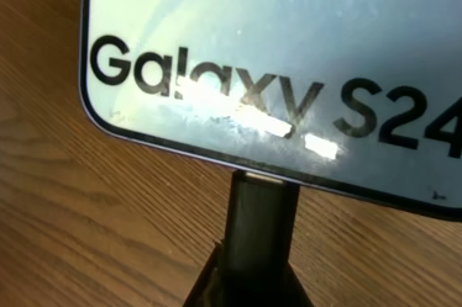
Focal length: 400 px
Q: If the items were listed from top to bottom as they appear in the image, would the charger come before the phone?
A: no
Q: Does moving the phone to the image centre require decreasing its x-coordinate?
A: yes
Q: For the phone to have a larger x coordinate than the charger, which way must the x-axis increase across the image: right or left?
A: right
